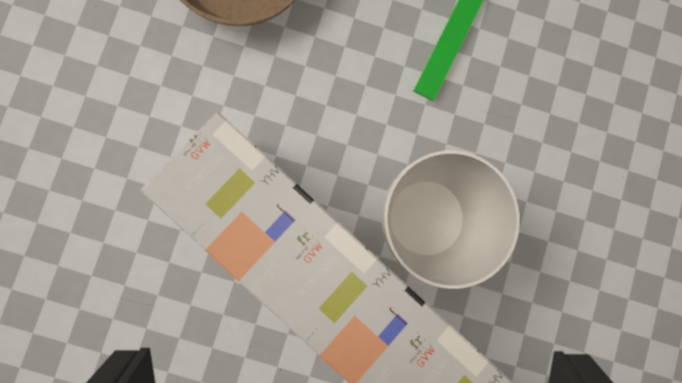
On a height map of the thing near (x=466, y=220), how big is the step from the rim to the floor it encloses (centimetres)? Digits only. 4.7
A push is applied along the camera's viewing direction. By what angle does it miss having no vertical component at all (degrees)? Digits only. 86
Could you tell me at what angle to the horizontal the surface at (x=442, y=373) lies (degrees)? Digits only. 0
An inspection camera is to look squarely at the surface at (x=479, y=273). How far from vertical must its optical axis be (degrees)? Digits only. 87
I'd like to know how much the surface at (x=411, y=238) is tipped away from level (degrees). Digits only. 0
